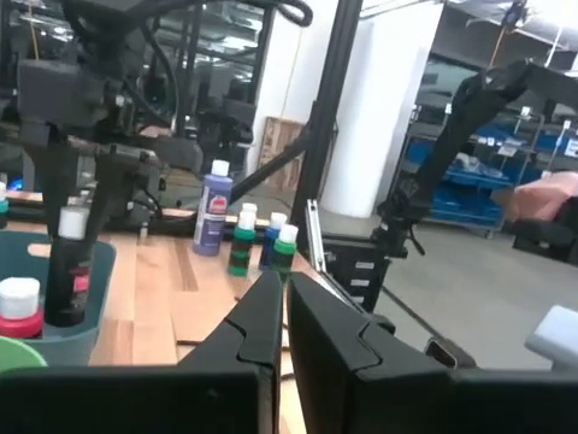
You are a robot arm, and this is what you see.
**Question:** Before grasping the dark paint bottle near x=66, y=287, does the gripper need to go left?
**Answer:** Yes

**Question:** Before grasping the bin near x=1, y=261, does the gripper need to go left?
**Answer:** Yes

**Question:** How much more must the gripper move forward for its fingers to be level with the dark paint bottle near x=66, y=287? Tell me briefly.
**Answer:** Still 19.0 cm.

**Question:** How far ahead, along the approach direction, is the bin near x=1, y=261 from the gripper fingers? Tell me briefly.
**Answer:** Roughly 29.1 cm ahead of the tips.

